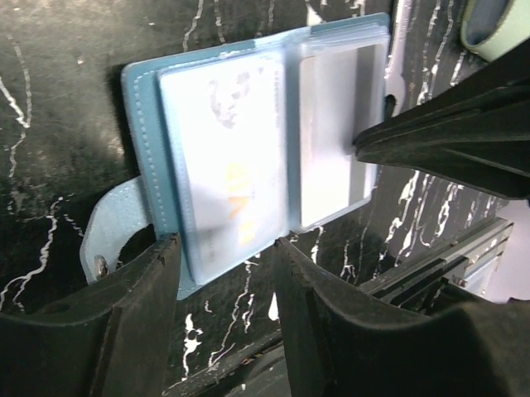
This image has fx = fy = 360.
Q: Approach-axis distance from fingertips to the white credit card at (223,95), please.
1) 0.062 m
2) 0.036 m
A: 2
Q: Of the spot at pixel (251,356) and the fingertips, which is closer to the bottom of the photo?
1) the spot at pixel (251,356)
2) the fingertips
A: 1
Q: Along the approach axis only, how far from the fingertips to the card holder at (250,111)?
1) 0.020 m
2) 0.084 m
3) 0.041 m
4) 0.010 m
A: 3
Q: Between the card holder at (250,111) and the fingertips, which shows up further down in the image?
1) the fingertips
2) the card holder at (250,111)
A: 1
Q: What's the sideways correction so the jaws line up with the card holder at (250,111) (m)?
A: Right: 0.011 m
